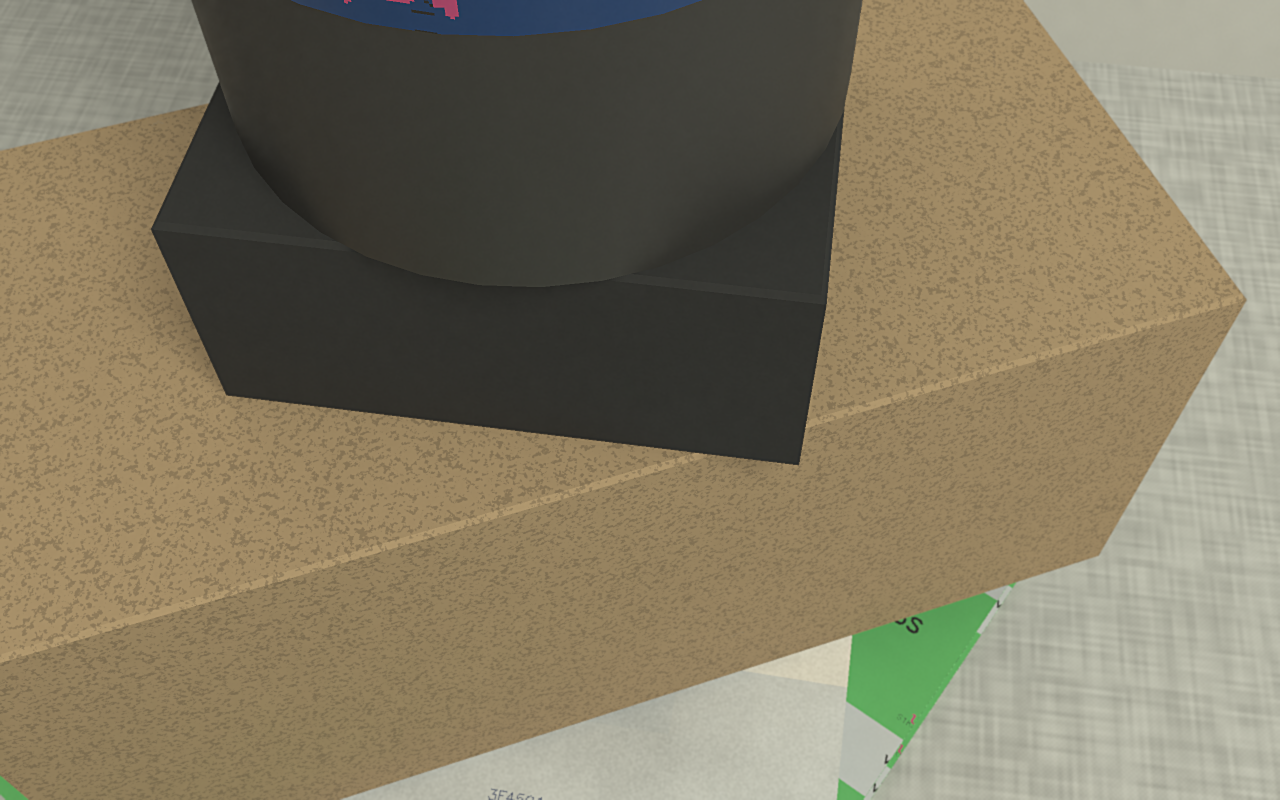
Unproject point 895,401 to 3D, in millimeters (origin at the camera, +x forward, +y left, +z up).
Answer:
(209, -39, 0)

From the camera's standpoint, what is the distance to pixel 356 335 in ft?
0.623

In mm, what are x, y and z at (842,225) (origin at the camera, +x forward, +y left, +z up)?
(228, -34, 29)

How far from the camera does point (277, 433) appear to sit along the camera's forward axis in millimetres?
206

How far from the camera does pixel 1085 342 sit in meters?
0.214

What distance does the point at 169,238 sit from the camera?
17.8 centimetres

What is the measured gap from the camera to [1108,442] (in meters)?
0.247

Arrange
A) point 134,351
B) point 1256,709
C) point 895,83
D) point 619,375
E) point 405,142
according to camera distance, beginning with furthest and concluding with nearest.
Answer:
point 1256,709, point 895,83, point 134,351, point 619,375, point 405,142

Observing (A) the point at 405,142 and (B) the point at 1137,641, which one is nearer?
(A) the point at 405,142

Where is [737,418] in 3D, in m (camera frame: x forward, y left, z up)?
(0.193, -0.014, -0.003)

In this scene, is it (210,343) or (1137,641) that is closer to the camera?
(210,343)

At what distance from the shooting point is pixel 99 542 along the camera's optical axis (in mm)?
195

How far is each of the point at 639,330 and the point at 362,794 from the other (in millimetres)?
133

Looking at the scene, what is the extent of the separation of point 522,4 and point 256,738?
0.479 ft

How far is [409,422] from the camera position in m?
0.206

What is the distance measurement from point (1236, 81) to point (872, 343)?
26.9 cm

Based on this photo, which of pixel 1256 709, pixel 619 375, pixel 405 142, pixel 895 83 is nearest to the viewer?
pixel 405 142

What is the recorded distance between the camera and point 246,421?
207 mm

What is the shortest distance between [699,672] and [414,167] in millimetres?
147

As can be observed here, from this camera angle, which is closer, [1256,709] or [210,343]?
[210,343]

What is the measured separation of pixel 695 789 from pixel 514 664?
1.99 inches

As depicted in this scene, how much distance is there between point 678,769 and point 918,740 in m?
0.065

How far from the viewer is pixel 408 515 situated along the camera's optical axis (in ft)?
0.648
